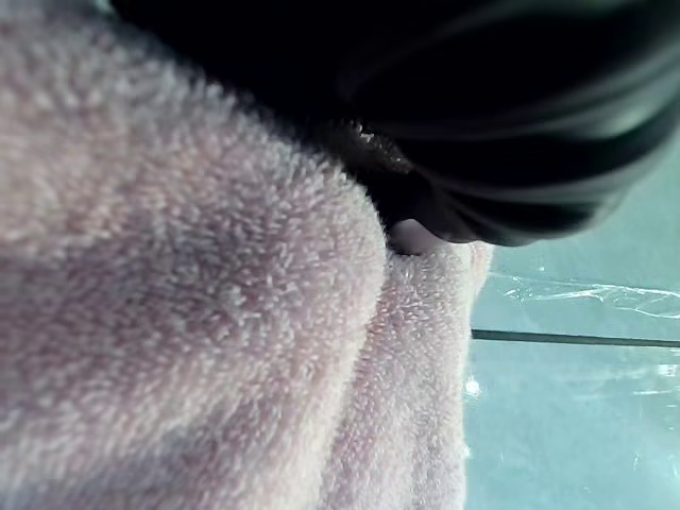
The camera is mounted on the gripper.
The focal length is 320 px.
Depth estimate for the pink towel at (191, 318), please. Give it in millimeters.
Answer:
From where the picture was taken, the pink towel at (191, 318) is about 78 millimetres away.
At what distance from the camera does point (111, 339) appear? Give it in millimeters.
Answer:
Seen from the camera, point (111, 339) lies at a depth of 70 millimetres.
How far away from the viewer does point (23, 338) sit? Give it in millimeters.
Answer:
From the look of it, point (23, 338) is 63 millimetres from the camera.
